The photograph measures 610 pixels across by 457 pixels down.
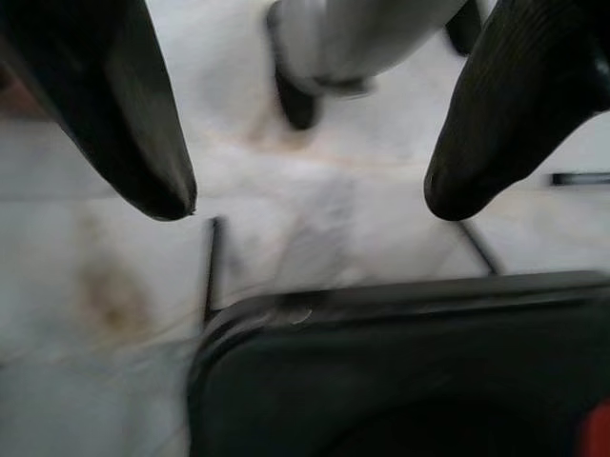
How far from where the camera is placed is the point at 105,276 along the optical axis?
0.635m

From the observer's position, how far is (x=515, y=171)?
0.247ft

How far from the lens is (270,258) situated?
0.680 metres

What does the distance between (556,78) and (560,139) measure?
11 mm

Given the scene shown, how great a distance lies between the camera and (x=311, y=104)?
641 mm

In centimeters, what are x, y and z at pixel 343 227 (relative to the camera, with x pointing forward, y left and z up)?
(69.1, -6.7, 0.7)

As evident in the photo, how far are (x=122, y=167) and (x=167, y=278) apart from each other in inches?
24.10

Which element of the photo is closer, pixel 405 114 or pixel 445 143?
pixel 445 143

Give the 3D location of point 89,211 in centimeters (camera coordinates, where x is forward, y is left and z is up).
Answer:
(62.1, 35.9, 3.1)

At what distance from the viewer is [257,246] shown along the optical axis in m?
0.675

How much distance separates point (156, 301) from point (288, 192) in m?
0.294

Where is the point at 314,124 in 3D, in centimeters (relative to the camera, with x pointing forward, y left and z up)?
(65.3, -1.2, 18.3)

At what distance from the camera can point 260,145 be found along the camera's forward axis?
2.122 feet

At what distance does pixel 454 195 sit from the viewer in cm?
9.3

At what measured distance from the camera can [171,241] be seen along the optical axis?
0.630 m

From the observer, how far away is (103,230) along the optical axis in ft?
2.050

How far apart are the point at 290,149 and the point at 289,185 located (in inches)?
2.38

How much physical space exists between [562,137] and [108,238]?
673mm

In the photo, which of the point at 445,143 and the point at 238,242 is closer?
the point at 445,143

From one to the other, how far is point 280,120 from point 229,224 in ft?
0.652

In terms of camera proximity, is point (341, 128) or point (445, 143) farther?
point (341, 128)
